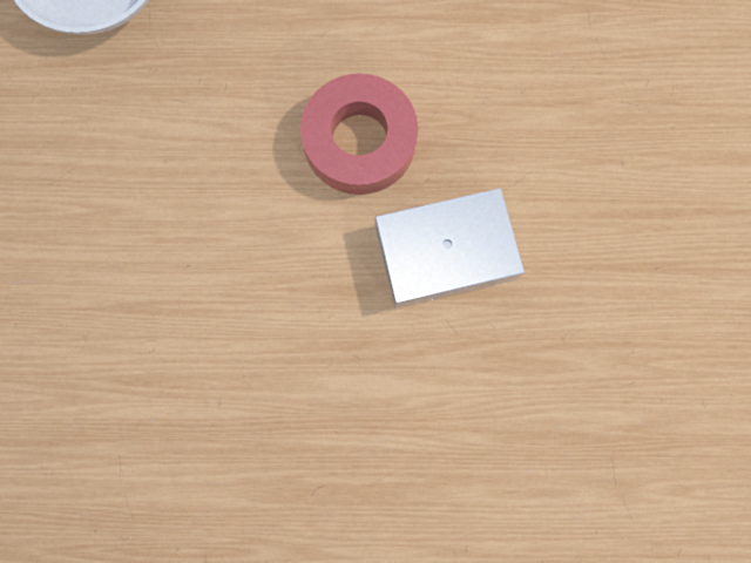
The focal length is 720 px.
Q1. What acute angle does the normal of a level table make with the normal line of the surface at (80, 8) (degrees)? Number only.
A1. 0

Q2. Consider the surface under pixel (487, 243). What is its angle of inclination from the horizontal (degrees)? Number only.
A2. 0

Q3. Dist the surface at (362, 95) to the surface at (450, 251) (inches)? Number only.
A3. 4

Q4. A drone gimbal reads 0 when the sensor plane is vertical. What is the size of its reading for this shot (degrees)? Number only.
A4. 80

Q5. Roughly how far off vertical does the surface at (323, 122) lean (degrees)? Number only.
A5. 90

